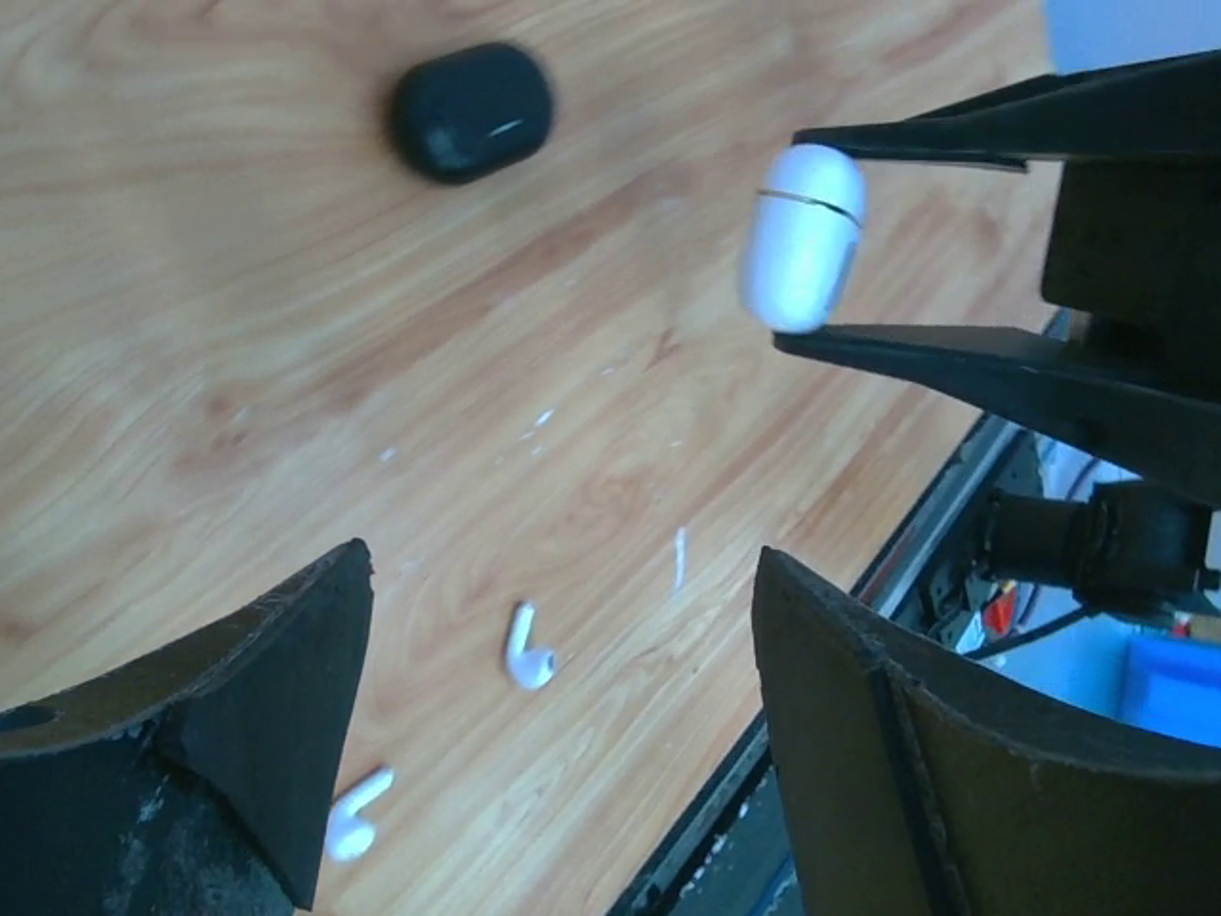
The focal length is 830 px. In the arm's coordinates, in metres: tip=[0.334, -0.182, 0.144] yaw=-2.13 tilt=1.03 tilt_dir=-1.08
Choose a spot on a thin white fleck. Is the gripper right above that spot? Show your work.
Thin white fleck: at (680, 529)
Going straight down, the gripper lands at: (274, 499)
Error right in the image ≈ 0.192 m
Error up in the image ≈ -0.024 m
Image right, in the arm's axes = (cos(yaw), sin(yaw)) = (cos(-2.13), sin(-2.13)) = (-0.531, -0.848)
Image up, in the arm's axes = (-sin(yaw), cos(yaw)) = (0.848, -0.531)
Move = error right · image right + error up · image up = 0.192 · (-0.531, -0.848) + (-0.024) · (0.848, -0.531) = (-0.122, -0.150) m
Goal = tip + move = (0.334, -0.182) + (-0.122, -0.150) = (0.212, -0.332) m
Distance to move = √((-0.122)² + (-0.150)²) = 0.193 m
Lined up (within 0.02 m)? 0.193 ≥ 0.02, so no
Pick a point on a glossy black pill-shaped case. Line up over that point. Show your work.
Glossy black pill-shaped case: at (472, 100)
Going straight down, the gripper lands at: (274, 499)
Error right in the image ≈ 0.055 m
Error up in the image ≈ 0.129 m
Image right, in the arm's axes = (cos(yaw), sin(yaw)) = (cos(-2.13), sin(-2.13)) = (-0.531, -0.848)
Image up, in the arm's axes = (-sin(yaw), cos(yaw)) = (0.848, -0.531)
Move = error right · image right + error up · image up = 0.055 · (-0.531, -0.848) + 0.129 · (0.848, -0.531) = (0.080, -0.115) m
Goal = tip + move = (0.334, -0.182) + (0.080, -0.115) = (0.414, -0.297) m
Distance to move = √(0.080² + (-0.115)²) = 0.140 m
Lined up before the move (within 0.02 m)? 0.140 ≥ 0.02, so no
